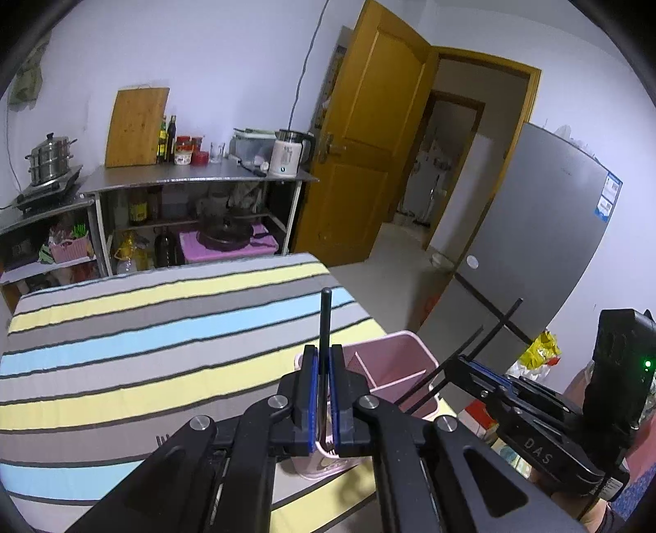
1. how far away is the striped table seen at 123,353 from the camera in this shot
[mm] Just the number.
279
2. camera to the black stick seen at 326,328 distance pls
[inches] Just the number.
4.5
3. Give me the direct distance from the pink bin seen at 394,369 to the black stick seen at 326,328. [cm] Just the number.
21.6
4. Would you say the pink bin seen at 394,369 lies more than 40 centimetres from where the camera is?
Nope
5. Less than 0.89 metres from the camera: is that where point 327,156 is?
Nope
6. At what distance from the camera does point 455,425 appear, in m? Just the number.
0.062
